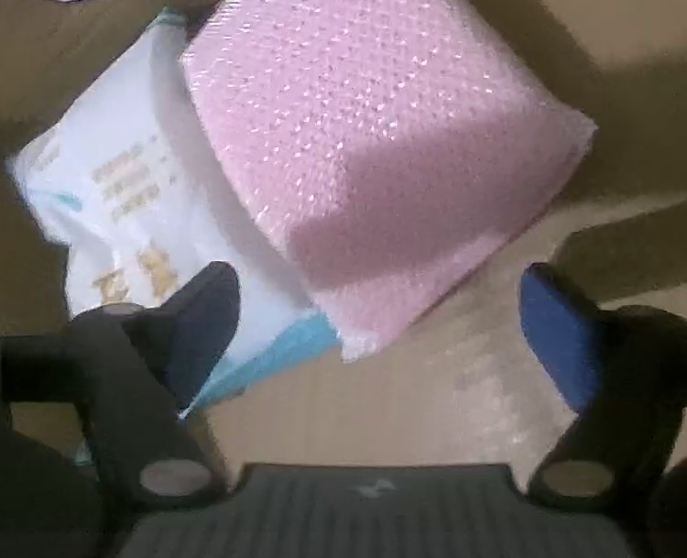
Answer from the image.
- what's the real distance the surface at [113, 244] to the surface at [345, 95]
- 3.7 inches
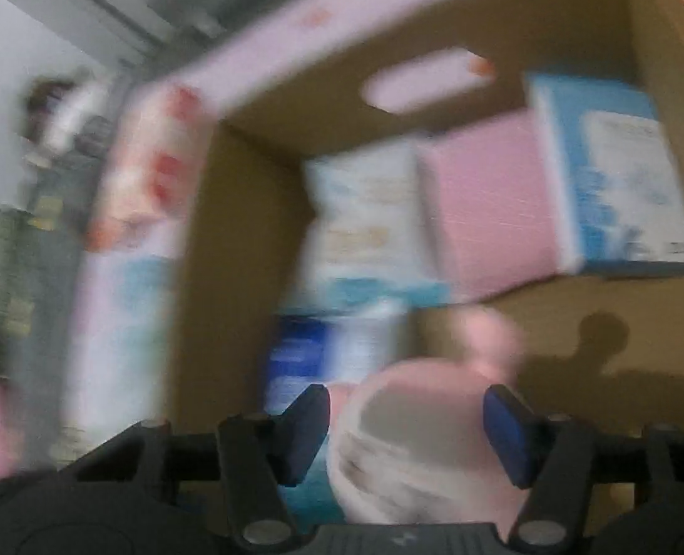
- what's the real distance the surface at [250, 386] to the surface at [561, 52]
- 11.0 inches
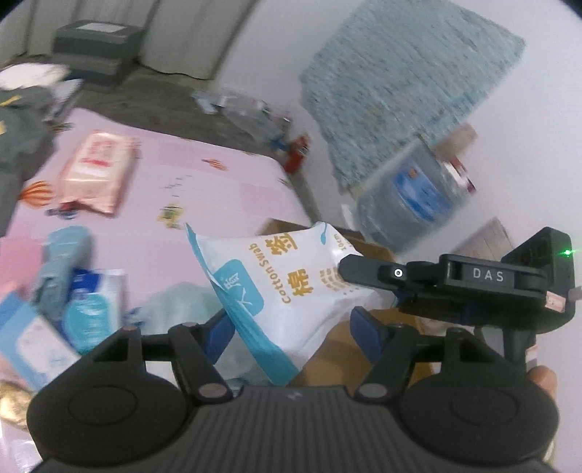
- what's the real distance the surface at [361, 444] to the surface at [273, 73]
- 88.7 inches
